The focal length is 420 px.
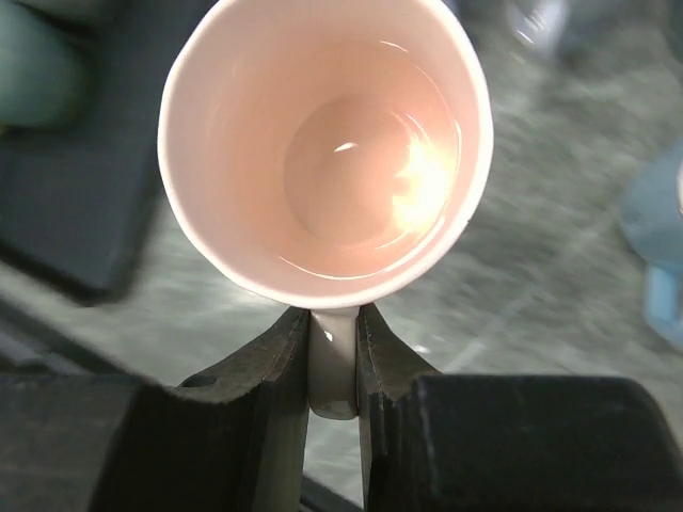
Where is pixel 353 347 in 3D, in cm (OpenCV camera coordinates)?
(0.1, 2.8, 12.7)

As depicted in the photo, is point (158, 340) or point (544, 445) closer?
point (544, 445)

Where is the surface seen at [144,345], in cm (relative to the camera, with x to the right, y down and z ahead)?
(-18.9, 8.4, 38.6)

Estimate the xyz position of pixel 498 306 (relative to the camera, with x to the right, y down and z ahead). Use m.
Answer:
(0.108, 0.038, 0.303)

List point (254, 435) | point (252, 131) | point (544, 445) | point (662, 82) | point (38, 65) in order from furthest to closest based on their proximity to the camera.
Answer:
point (38, 65), point (662, 82), point (252, 131), point (254, 435), point (544, 445)

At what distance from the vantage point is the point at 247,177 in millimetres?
151

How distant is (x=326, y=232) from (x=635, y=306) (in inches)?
9.12

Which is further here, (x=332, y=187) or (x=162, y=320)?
(x=162, y=320)

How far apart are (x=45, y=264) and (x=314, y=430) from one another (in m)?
0.318

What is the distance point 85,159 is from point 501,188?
0.389 meters

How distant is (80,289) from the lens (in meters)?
0.399

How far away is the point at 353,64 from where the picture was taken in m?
0.143

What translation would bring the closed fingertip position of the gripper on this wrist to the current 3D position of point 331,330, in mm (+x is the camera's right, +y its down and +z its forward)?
(0, 4, -24)

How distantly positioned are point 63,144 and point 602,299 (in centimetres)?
50.2

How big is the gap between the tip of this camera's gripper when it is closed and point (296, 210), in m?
0.049

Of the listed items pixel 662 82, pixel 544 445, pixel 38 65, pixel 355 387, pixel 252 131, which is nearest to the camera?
pixel 544 445

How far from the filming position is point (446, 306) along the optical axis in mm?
313

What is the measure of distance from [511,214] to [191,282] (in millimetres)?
273

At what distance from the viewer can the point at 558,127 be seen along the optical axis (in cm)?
29.6

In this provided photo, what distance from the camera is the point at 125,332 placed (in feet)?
1.287

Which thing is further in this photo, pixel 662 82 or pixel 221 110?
pixel 662 82

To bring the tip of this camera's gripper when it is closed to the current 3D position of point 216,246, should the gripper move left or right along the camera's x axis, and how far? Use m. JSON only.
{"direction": "left", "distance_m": 0.031}

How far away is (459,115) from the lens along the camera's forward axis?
0.391 ft

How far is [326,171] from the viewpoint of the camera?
6.80 inches

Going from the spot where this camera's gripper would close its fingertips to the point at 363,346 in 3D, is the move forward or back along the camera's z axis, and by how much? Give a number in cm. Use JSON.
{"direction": "back", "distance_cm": 5.1}

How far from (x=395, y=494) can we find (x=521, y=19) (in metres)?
0.345

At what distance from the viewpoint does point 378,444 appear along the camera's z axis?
5.5 centimetres
